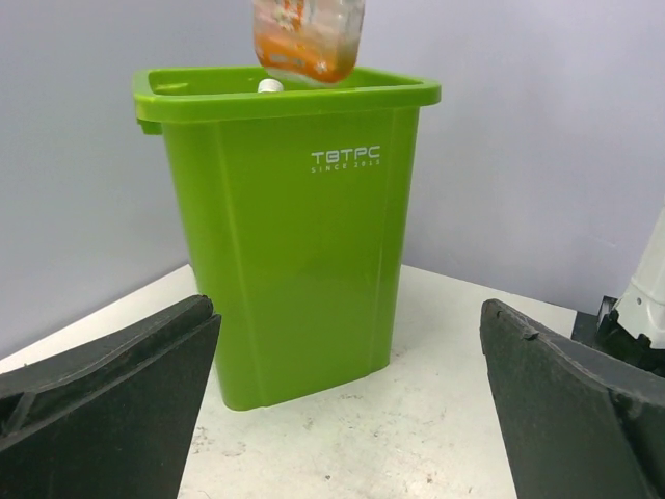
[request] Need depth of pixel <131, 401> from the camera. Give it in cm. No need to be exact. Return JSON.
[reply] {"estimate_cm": 10}
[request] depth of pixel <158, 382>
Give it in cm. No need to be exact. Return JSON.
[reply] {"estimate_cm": 11}
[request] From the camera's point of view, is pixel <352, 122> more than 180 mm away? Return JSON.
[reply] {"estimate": true}
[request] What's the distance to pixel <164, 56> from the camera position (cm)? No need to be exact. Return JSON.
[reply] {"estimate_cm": 78}
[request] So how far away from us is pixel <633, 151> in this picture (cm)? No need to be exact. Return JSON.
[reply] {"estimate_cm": 66}
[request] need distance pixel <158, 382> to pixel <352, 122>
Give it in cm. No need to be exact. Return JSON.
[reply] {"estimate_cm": 36}
